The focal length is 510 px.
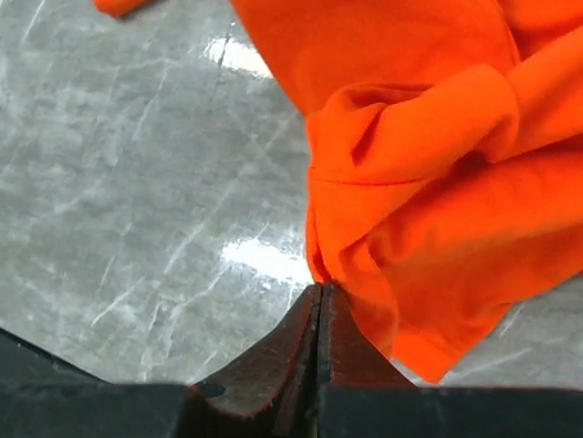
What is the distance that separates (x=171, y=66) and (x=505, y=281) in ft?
0.71

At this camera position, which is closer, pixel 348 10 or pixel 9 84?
pixel 348 10

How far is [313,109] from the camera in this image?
10.03 inches

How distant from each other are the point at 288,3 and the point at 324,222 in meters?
0.13

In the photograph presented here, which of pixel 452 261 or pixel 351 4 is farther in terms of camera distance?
pixel 351 4

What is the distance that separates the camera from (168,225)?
0.30 metres

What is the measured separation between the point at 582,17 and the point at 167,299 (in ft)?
0.86

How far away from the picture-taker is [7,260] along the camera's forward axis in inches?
13.88

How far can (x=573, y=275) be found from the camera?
0.22m

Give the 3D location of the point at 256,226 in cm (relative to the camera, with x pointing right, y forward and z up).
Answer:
(-1.9, 28.3, -0.4)

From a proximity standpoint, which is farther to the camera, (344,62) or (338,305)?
(344,62)

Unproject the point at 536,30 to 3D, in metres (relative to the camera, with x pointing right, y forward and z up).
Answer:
(0.111, 0.221, 0.086)

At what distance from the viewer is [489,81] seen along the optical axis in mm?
158

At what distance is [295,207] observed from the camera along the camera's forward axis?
0.900 feet

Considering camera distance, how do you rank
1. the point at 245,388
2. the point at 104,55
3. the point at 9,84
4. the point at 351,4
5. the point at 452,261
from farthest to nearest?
1. the point at 9,84
2. the point at 104,55
3. the point at 351,4
4. the point at 452,261
5. the point at 245,388

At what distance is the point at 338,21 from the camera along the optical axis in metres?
0.24

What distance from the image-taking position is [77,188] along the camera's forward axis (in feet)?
1.08

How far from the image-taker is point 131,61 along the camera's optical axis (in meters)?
0.31

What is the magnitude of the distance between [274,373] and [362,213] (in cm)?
8.0

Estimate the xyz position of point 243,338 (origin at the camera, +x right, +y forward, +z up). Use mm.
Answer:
(-27, 288, -68)

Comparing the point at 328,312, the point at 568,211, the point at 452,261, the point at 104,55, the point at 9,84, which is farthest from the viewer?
the point at 9,84

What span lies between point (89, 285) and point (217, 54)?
0.16m

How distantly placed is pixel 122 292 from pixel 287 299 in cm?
10.9
